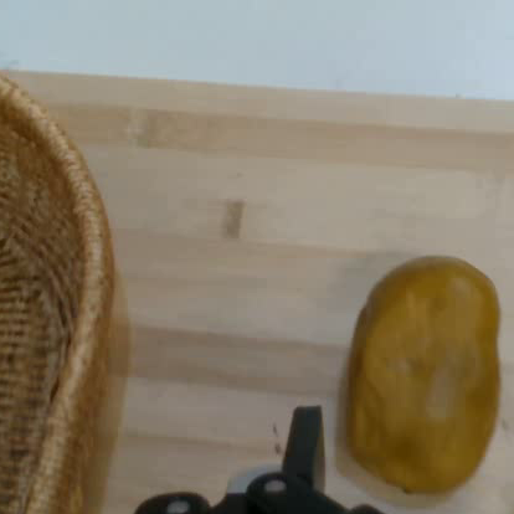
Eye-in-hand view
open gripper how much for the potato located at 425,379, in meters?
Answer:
I'd estimate 0.056 meters.
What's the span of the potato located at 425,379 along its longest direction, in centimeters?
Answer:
Around 9.0 centimeters long.
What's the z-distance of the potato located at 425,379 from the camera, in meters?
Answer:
About 0.272 meters from the camera.
